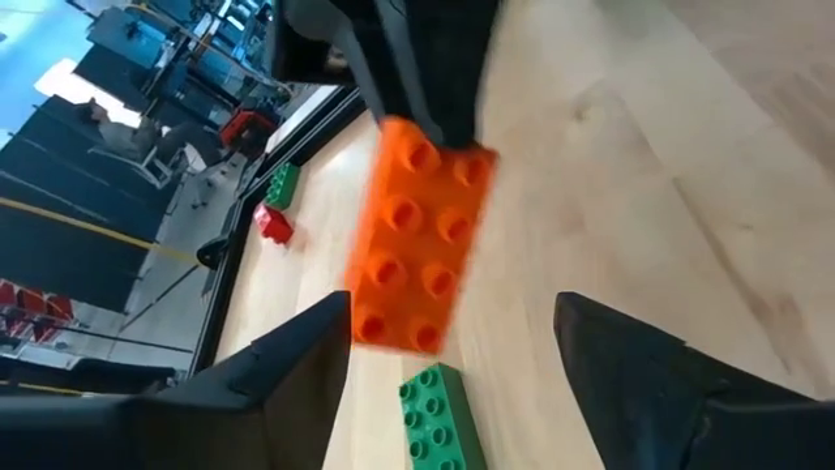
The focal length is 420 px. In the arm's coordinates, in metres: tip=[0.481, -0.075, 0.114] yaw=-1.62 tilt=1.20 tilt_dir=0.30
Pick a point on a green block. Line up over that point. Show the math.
Green block: at (445, 445)
Where the gripper would land: (629, 422)
Error right in the image ≈ -0.083 m
Error up in the image ≈ 0.002 m
Image right, in the arm's axes = (cos(yaw), sin(yaw)) = (cos(-1.62), sin(-1.62)) = (-0.049, -0.999)
Image up, in the arm's axes = (-sin(yaw), cos(yaw)) = (0.999, -0.049)
Move = error right · image right + error up · image up = -0.083 · (-0.049, -0.999) + 0.002 · (0.999, -0.049) = (0.006, 0.083) m
New position = tip + move = (0.481, -0.075) + (0.006, 0.083) = (0.487, 0.008) m
Length of the move = √(0.006² + 0.083²) = 0.083 m
Lined up before the move (within 0.02 m)? 0.083 ≥ 0.02, so no
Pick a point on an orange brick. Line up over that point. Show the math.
Orange brick: at (431, 183)
Where the gripper would land: (629, 422)
Error right in the image ≈ 0.008 m, after correcting for the viewing angle (in raw pixels, the point is left of the landing spot)
Error up in the image ≈ 0.027 m
Image right, in the arm's axes = (cos(yaw), sin(yaw)) = (cos(-1.62), sin(-1.62)) = (-0.049, -0.999)
Image up, in the arm's axes = (-sin(yaw), cos(yaw)) = (0.999, -0.049)
Move = error right · image right + error up · image up = 0.008 · (-0.049, -0.999) + 0.027 · (0.999, -0.049) = (0.027, -0.009) m
New position = tip + move = (0.481, -0.075) + (0.027, -0.009) = (0.508, -0.084) m
Length of the move = √(0.027² + (-0.009)²) = 0.028 m
Lined up before the move (within 0.02 m)? 0.028 ≥ 0.02, so no
